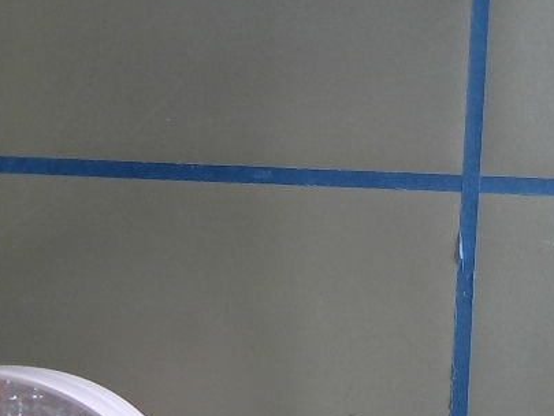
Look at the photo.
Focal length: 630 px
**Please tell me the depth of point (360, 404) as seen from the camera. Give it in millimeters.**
365 millimeters.

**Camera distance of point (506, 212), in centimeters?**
It's about 35.7 centimeters away.

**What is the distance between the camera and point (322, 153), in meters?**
Looks like 0.367 meters.

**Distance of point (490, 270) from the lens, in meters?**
Looks like 0.358 meters.

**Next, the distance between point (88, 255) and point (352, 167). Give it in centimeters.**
About 16.2 centimeters, straight-line.

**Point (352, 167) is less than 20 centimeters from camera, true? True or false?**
False.

